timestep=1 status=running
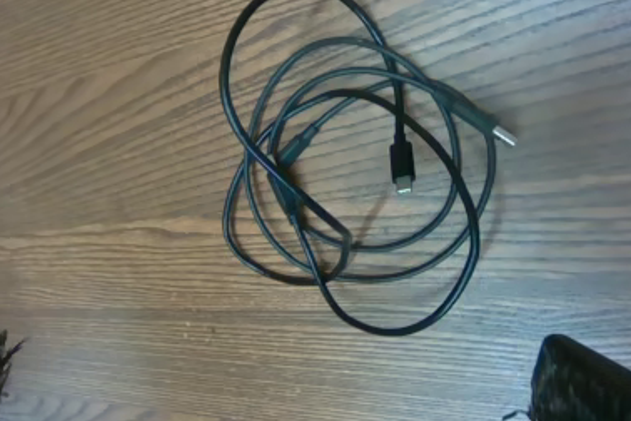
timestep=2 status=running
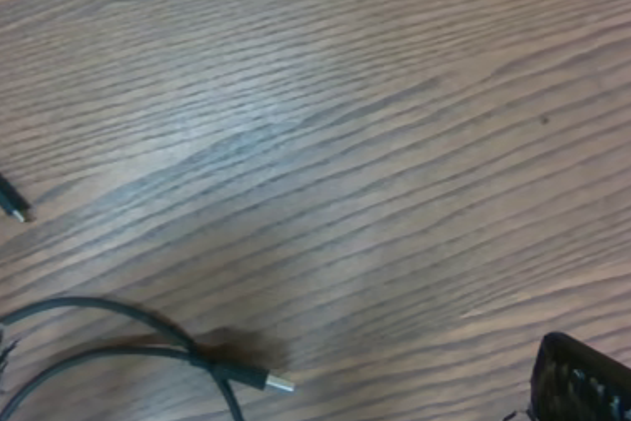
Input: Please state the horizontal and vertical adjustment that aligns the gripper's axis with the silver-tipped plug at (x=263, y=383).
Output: left 0.5 cm / down 12.1 cm
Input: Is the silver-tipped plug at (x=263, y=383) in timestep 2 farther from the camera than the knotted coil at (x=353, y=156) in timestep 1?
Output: no
